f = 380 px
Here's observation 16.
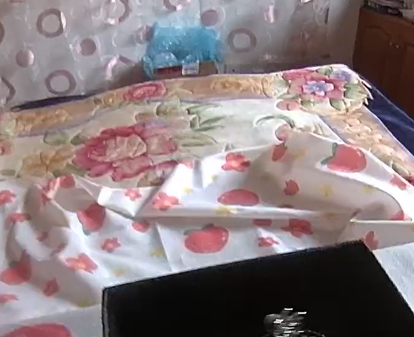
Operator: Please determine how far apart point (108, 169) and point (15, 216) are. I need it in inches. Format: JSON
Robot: {"answer_in": 9.5}
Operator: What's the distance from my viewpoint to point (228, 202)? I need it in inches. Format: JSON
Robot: {"answer_in": 28.6}
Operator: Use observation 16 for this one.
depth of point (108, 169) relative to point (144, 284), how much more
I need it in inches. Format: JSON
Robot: {"answer_in": 28.1}
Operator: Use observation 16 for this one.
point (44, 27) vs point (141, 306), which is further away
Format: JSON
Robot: {"answer": "point (44, 27)"}
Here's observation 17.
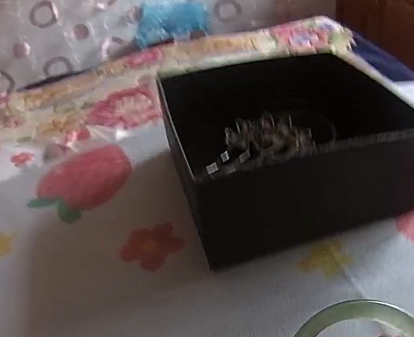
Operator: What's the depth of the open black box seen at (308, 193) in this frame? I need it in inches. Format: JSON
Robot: {"answer_in": 6.5}
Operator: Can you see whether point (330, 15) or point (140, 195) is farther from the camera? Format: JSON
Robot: {"answer": "point (330, 15)"}
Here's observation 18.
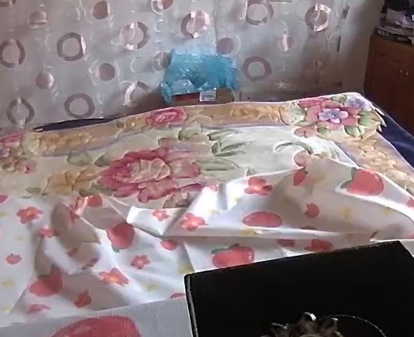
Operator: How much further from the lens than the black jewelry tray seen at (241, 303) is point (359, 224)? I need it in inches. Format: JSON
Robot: {"answer_in": 18.3}
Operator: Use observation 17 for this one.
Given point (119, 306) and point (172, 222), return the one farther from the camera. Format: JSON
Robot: {"answer": "point (172, 222)"}
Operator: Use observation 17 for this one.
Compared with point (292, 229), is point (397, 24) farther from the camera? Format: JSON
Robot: {"answer": true}
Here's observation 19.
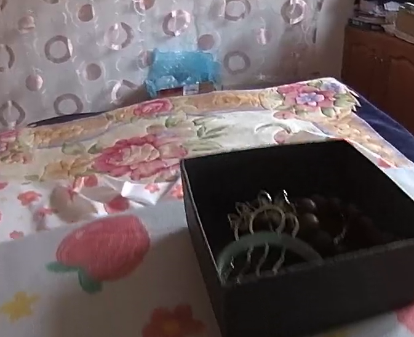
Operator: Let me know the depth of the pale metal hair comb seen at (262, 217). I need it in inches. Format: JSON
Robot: {"answer_in": 10.3}
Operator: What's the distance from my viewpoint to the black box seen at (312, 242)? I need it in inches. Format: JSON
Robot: {"answer_in": 9.0}
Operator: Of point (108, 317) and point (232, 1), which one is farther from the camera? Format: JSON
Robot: {"answer": "point (232, 1)"}
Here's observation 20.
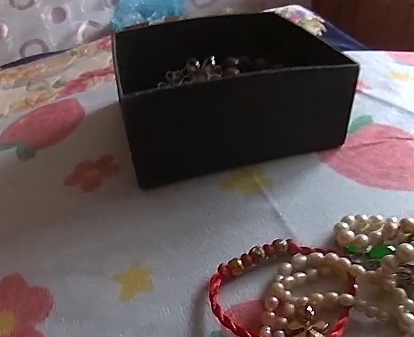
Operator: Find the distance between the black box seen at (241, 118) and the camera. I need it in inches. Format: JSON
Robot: {"answer_in": 7.6}
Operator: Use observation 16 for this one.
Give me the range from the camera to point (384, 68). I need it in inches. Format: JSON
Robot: {"answer_in": 70.5}
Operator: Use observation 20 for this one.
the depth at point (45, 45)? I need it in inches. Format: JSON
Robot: {"answer_in": 72.6}
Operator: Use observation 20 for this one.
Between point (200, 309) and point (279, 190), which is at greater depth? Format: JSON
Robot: {"answer": "point (279, 190)"}
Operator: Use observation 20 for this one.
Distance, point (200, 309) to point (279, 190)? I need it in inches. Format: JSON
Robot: {"answer_in": 3.1}
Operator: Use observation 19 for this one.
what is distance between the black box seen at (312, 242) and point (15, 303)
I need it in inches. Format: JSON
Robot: {"answer_in": 8.2}
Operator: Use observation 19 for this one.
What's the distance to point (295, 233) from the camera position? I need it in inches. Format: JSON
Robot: {"answer_in": 9.3}
